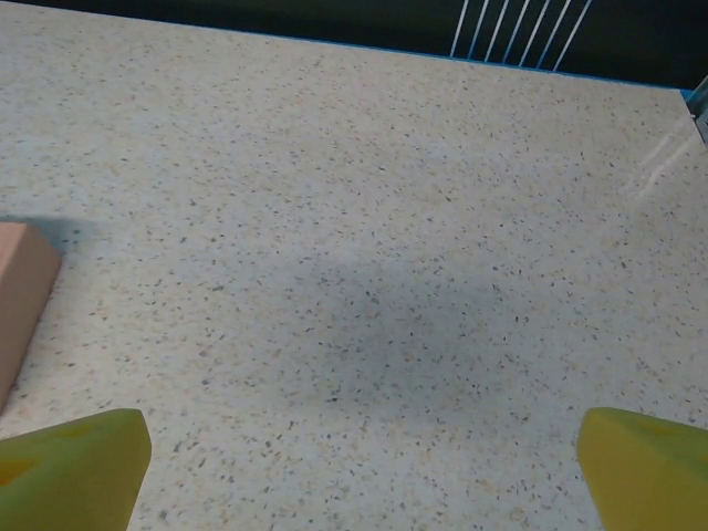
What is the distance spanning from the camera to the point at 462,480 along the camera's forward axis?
23.2 centimetres

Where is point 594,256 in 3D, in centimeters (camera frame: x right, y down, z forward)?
(17.7, -1.0, 31.8)

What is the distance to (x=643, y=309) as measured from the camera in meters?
0.298

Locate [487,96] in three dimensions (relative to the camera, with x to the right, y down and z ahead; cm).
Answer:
(12.4, -16.3, 40.5)

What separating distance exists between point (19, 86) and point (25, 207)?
0.136 m

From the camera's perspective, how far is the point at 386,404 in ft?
0.822

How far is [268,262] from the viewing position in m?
0.293

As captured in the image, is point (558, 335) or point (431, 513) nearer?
point (431, 513)

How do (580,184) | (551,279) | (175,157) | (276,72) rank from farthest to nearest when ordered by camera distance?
(276,72)
(580,184)
(175,157)
(551,279)

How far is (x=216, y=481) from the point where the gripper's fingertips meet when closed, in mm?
167

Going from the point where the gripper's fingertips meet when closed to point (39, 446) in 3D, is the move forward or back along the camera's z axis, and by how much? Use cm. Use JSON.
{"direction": "back", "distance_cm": 1.9}

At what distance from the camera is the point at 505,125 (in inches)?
15.20

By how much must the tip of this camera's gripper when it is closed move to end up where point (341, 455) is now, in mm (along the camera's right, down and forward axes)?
(-9, 66, 141)

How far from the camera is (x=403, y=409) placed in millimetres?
249

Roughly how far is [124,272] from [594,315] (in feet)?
1.031

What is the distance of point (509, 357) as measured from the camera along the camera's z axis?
271 millimetres

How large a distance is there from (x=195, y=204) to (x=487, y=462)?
255mm

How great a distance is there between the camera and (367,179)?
33.9cm

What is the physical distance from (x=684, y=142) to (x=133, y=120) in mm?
486

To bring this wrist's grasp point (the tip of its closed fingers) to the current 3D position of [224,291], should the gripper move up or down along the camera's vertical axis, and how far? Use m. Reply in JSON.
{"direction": "up", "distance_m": 0.021}

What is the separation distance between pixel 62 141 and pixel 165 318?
0.601 ft

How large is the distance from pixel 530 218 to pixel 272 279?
0.656 feet

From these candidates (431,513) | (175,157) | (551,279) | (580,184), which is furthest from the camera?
(580,184)

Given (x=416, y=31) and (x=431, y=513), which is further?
(x=416, y=31)

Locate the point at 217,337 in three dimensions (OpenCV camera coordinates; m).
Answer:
(-0.084, 0.041, 0.262)

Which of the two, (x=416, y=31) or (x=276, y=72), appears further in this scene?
(x=416, y=31)

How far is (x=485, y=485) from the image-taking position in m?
0.232
